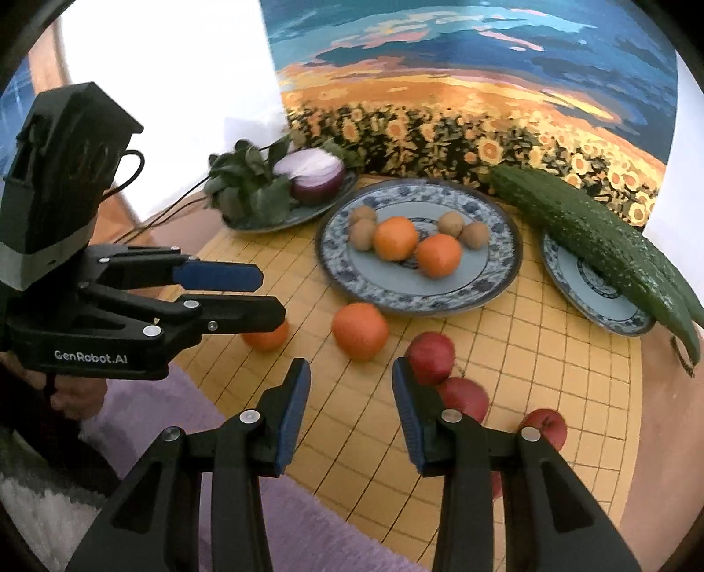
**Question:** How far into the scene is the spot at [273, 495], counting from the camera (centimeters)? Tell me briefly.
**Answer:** From the viewpoint of this photo, the spot at [273, 495] is 11.7 centimeters away.

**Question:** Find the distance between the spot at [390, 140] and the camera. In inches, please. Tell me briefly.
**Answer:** In this image, the depth of the spot at [390, 140] is roughly 11.2 inches.

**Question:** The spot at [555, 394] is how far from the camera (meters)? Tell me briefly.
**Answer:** Looking through the camera, the spot at [555, 394] is about 0.128 meters away.

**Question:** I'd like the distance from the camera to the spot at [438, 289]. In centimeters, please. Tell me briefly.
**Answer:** From the lens, the spot at [438, 289] is about 18.8 centimeters away.

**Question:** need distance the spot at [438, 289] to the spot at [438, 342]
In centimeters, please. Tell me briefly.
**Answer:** The 3D distance between the spot at [438, 289] and the spot at [438, 342] comes to 5.8 centimeters.

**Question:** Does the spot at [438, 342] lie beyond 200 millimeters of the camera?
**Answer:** No.

